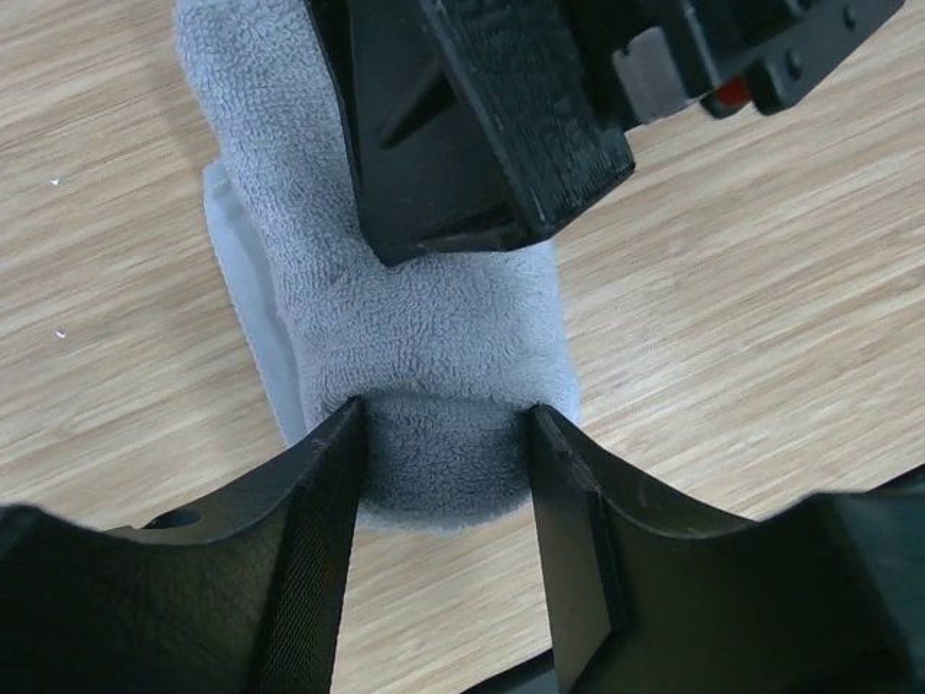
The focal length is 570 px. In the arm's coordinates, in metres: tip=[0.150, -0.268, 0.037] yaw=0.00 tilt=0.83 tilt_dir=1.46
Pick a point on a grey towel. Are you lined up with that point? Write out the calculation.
Grey towel: pixel (451, 346)
Spot straight below the gripper: (451, 419)
Gap right in the image: about -0.002 m
Gap up in the image: about 0.020 m
Image right, in the arm's axes = (cos(yaw), sin(yaw)) = (cos(0.00), sin(0.00)) = (1.000, 0.000)
Image up, in the arm's axes = (-sin(yaw), cos(yaw)) = (0.000, 1.000)
Move = gap right * image right + gap up * image up = -0.002 * (1.000, 0.000) + 0.020 * (0.000, 1.000) = (-0.002, 0.020) m
New position = tip + move = (0.150, -0.268) + (-0.002, 0.020) = (0.148, -0.248) m
Distance to move = sqrt((-0.002)^2 + 0.020^2) = 0.02010 m
Lined up (within 0.02 m)? 0.02010 >= 0.02, so no
